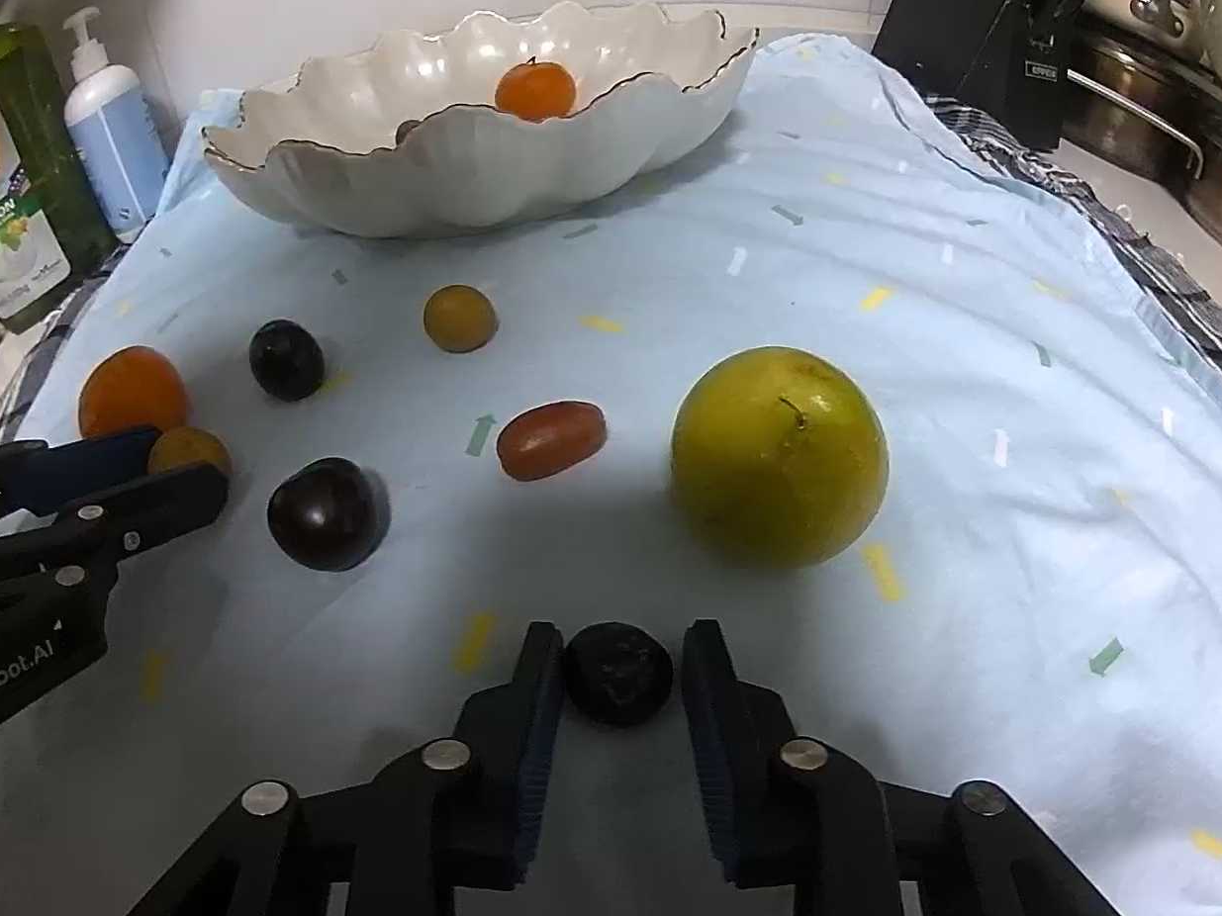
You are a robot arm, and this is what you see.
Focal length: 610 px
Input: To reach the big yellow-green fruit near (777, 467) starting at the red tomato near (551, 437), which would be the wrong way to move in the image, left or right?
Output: Left
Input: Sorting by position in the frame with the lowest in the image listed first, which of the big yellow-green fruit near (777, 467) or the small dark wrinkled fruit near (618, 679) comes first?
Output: The small dark wrinkled fruit
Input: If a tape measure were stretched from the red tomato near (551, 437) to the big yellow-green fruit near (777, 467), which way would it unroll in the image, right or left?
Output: Right
